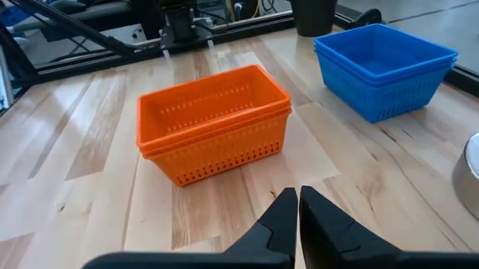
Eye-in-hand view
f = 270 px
[INFO] the orange basket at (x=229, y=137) approach depth from the jaw tips: 16.8 cm
[INFO] the orange basket horizontal side vs hand: left
